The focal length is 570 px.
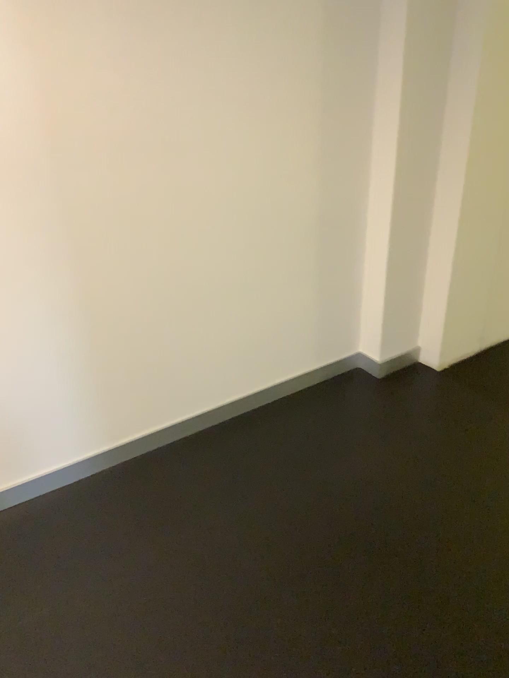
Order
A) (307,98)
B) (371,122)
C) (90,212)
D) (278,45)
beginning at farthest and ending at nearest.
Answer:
1. (371,122)
2. (307,98)
3. (278,45)
4. (90,212)

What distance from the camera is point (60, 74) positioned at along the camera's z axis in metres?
1.55

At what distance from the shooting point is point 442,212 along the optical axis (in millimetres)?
2352

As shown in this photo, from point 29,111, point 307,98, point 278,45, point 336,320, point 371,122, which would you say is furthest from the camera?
point 336,320

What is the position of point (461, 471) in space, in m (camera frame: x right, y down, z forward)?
(0.74, 0.48, 2.04)

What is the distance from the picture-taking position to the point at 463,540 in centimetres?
178

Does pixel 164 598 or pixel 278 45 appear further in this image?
pixel 278 45

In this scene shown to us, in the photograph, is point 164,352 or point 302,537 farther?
point 164,352

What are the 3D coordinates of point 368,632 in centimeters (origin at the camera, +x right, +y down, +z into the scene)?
(30, 79, 151)

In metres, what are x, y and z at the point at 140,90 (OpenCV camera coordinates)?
(-0.34, -0.73, 1.67)

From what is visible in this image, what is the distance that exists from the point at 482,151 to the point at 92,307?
160 centimetres

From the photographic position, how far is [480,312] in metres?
2.64

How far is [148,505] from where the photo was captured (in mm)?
1945

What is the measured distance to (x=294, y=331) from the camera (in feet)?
7.88

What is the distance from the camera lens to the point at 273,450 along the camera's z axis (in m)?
2.19

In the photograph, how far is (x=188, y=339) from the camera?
2117mm

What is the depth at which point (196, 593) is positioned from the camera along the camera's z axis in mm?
1634

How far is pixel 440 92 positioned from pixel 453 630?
1.84m

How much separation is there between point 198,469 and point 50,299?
0.81 metres

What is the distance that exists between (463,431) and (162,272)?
4.33 ft

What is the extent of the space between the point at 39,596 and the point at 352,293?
5.41 feet

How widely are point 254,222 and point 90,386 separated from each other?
83 cm

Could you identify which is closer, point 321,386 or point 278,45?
point 278,45
